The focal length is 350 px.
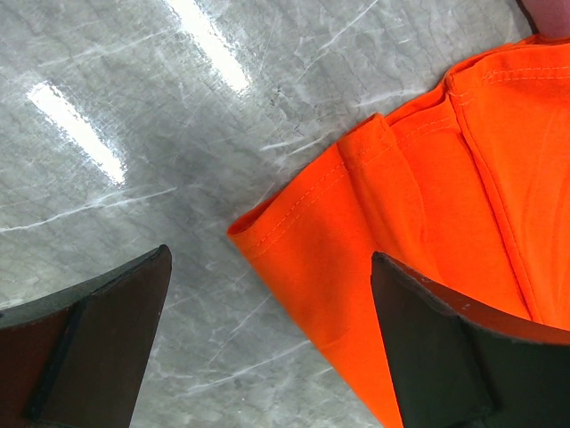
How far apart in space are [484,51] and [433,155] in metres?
0.07

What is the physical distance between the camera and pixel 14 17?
5.64 inches

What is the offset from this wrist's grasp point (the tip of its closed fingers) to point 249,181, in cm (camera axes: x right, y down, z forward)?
(-1.2, -3.6, 3.9)

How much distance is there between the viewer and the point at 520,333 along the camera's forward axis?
65mm

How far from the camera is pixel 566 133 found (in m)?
0.22

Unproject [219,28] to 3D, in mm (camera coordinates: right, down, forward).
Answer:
(-30, -88, 162)

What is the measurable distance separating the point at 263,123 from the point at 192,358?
14.7cm

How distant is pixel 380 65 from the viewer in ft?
0.61

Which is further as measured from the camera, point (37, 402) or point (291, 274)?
point (291, 274)

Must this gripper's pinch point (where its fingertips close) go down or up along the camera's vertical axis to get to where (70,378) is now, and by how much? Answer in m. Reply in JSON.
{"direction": "down", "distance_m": 0.020}

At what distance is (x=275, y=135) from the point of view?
0.18m

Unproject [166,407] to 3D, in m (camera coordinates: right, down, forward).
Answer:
(-0.075, 0.122, 0.221)

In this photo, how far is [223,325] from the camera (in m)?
0.21

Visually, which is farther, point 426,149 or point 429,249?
point 429,249

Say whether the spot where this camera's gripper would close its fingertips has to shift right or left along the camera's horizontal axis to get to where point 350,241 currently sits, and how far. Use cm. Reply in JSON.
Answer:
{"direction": "right", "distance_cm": 4.6}

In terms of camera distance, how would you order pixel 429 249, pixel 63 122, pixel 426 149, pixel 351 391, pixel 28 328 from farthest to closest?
pixel 351 391, pixel 429 249, pixel 426 149, pixel 63 122, pixel 28 328

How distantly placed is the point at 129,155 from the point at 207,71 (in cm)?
5.6

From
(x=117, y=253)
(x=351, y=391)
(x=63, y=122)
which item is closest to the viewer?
(x=63, y=122)

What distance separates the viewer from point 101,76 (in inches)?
6.18

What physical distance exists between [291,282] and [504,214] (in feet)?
0.49

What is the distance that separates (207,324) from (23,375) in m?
0.15

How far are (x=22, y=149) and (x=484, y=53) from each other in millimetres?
239

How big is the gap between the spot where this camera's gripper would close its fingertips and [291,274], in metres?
0.06

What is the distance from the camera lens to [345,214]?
0.20 m

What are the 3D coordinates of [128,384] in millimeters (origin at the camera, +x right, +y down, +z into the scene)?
(-50, 54, 111)

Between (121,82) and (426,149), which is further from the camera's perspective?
(426,149)

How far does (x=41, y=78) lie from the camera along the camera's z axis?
5.97 inches
